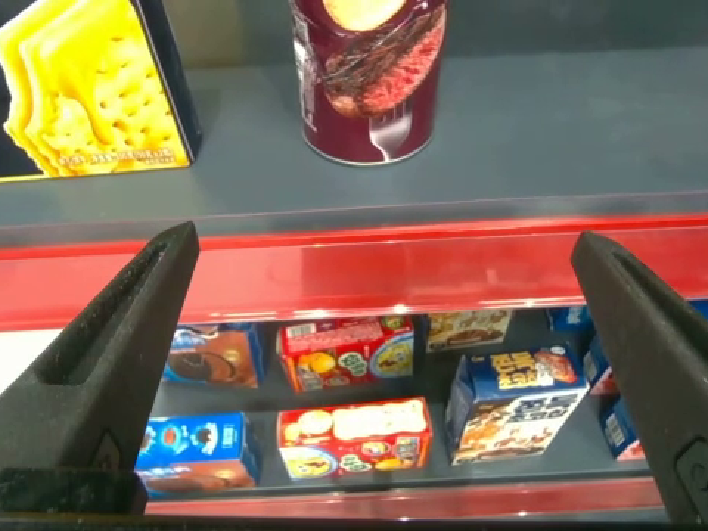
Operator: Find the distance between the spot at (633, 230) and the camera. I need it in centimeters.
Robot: 21.1 centimeters or so.
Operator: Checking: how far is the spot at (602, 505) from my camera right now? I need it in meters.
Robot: Somewhere near 0.531 meters.
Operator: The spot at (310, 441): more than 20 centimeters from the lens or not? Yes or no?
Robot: yes
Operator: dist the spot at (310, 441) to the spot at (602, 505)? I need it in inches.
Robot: Close to 13.4 inches.
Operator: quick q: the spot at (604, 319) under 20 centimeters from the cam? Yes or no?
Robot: yes
